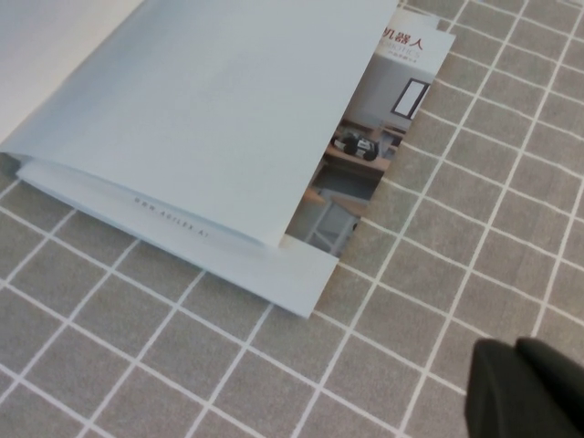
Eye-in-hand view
The surface at x=316, y=301 sits 13 inches from the camera.
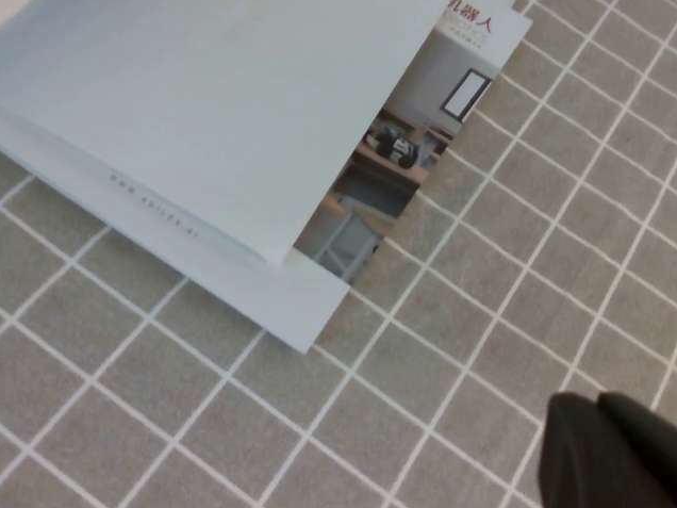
The surface at x=55, y=441 sits 11 inches from the camera.
